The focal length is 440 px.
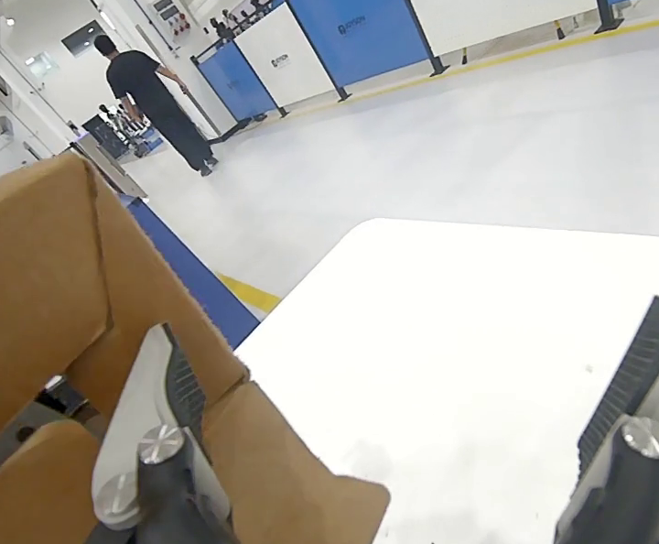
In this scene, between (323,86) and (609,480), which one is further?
(323,86)

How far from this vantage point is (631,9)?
8.447 feet

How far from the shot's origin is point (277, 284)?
7.626ft

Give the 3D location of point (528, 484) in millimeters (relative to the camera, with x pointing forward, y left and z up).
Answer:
(324, -162, -170)

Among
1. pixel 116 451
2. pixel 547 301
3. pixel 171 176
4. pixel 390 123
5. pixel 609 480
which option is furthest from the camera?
pixel 171 176

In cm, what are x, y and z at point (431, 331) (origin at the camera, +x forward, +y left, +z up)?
(51.7, -12.9, -7.1)

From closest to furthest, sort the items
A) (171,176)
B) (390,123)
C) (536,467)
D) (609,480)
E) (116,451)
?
(609,480) < (116,451) < (536,467) < (390,123) < (171,176)

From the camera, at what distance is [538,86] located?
2.478m

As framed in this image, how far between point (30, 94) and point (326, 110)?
3.464 metres

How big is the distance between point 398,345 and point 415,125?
9.190 feet

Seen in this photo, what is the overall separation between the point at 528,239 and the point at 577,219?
3.689 ft

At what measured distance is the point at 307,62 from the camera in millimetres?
4534

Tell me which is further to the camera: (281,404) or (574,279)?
(281,404)

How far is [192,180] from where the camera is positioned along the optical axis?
5.195 m

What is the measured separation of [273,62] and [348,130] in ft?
5.579

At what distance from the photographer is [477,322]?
485 mm

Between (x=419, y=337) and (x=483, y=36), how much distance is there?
130.11 inches

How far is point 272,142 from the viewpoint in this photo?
4781 mm

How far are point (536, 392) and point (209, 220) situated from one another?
12.198 ft

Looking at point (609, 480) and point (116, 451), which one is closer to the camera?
point (609, 480)

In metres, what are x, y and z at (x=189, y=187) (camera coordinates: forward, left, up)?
(5.110, 1.492, 0.942)

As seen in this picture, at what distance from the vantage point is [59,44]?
5.526m

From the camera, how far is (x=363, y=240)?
777 mm
